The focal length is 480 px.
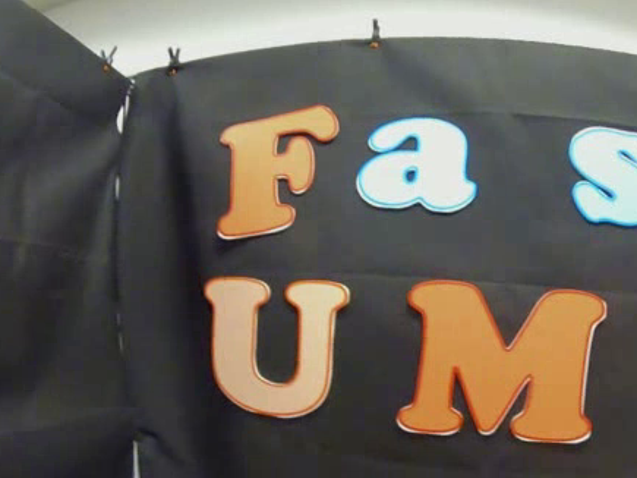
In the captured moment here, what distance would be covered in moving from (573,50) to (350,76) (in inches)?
20.96

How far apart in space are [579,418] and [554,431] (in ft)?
0.180

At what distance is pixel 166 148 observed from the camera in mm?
1126

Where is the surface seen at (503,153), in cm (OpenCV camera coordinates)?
(36.5, -21.0, 88.4)

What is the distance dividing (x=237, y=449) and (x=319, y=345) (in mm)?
331

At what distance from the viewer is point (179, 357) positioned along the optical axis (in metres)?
1.001

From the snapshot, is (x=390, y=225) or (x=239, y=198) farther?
(x=239, y=198)

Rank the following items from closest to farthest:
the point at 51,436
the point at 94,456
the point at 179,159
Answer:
the point at 51,436 < the point at 94,456 < the point at 179,159

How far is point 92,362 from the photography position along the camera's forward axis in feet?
3.012

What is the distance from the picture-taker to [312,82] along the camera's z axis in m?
1.056

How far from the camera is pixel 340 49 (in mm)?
1066

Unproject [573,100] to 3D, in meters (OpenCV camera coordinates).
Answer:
(0.536, -0.370, 0.874)

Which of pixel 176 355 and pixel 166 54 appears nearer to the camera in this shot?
pixel 176 355

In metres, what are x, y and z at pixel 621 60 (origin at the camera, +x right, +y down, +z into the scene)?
(0.690, -0.527, 0.871)

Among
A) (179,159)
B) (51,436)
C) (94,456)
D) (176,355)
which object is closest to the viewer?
(51,436)

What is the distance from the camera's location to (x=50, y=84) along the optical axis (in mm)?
897

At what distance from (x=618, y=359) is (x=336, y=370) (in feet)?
1.782

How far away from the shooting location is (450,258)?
84.8cm

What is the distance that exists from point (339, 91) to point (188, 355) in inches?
30.03

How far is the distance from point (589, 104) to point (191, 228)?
0.940 metres

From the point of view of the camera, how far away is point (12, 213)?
2.556 ft

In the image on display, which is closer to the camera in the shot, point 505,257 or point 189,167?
point 505,257

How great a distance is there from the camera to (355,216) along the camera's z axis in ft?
3.068
